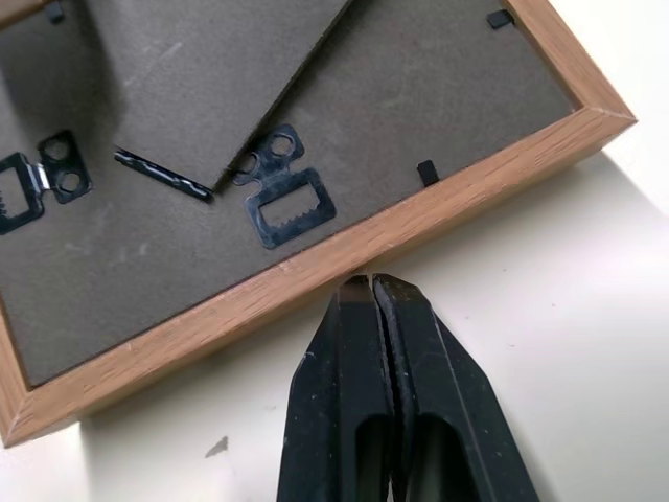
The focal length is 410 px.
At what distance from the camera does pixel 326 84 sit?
0.355 ft

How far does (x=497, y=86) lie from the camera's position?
0.102 metres

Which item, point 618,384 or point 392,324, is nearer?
point 392,324

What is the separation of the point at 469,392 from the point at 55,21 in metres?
0.149

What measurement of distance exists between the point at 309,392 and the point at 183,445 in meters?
0.065

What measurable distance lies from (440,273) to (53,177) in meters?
0.109

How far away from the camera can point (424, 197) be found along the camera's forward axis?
97 millimetres

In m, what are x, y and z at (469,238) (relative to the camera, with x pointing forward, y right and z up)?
(0.115, 0.039, 0.003)

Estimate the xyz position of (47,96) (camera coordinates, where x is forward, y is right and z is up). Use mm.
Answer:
(116, -80, 44)

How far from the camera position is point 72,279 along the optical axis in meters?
0.104

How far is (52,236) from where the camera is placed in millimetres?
107

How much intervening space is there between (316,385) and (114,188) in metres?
0.080

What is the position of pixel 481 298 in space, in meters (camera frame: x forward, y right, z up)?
(0.109, 0.040, -0.013)

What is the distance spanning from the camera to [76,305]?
4.00 inches

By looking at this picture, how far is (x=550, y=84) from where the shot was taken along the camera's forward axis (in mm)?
102

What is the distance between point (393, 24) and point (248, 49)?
3.9cm

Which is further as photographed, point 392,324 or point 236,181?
point 236,181

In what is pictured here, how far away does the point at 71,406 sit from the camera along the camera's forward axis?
0.094 m

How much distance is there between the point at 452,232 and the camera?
0.116m

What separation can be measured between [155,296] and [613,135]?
117mm
